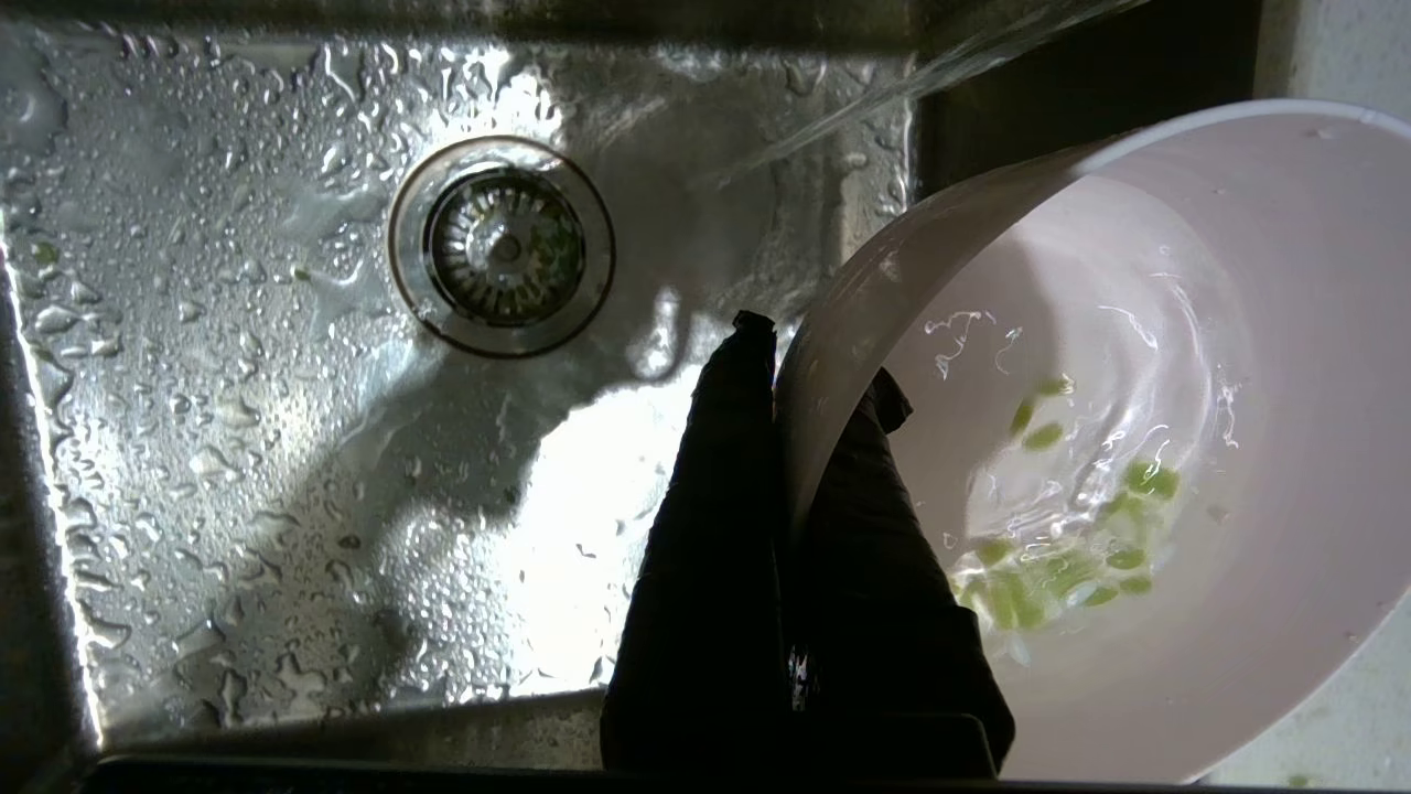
1. How wide must the gripper open to fit around the drain at [502, 233] in inches? Format: JSON
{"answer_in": 4.8}
